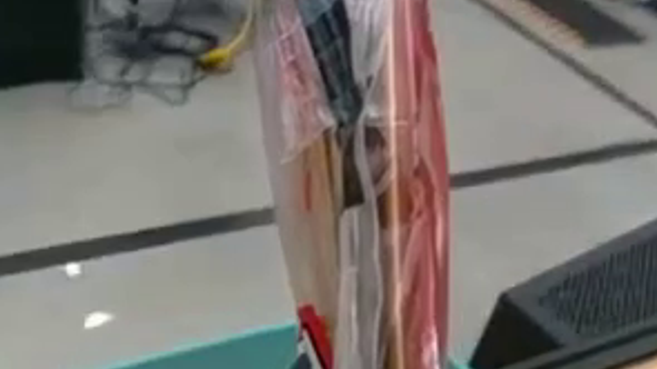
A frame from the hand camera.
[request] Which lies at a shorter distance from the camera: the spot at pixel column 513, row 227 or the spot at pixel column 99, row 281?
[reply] the spot at pixel column 99, row 281
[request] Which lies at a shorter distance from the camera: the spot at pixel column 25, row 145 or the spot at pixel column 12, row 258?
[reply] the spot at pixel column 12, row 258
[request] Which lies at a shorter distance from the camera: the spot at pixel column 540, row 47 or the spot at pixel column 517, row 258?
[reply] the spot at pixel column 517, row 258
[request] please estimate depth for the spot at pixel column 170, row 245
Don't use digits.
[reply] one hundred eighty centimetres
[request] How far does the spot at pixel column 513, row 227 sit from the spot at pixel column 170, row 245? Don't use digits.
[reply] one hundred centimetres
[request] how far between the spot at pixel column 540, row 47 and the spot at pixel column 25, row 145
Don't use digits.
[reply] two hundred twenty-eight centimetres
